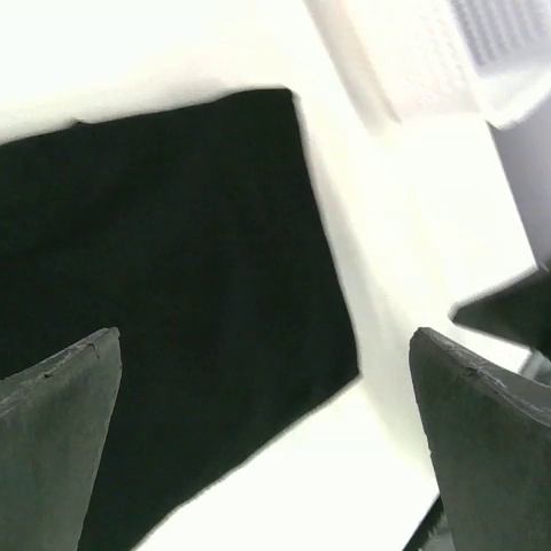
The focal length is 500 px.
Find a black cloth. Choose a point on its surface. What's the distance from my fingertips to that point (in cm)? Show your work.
Where the fingertips would meet: pixel (263, 339), depth ≈ 14.9 cm
Black cloth: pixel (131, 224), depth ≈ 30.5 cm
Ahead = object depth - fingertip depth = 30.5 - 14.9 = 15.6 cm
Right of the fingertips ≈ -8.3 cm
Down from the fingertips ≈ -5.1 cm
Total distance = √(ahead² + right² + down²) = √(15.6² + (-8.3)² + (-5.1)²) = 18.4 cm
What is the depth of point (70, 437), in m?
0.111
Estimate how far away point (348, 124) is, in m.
0.468
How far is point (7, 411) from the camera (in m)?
0.085
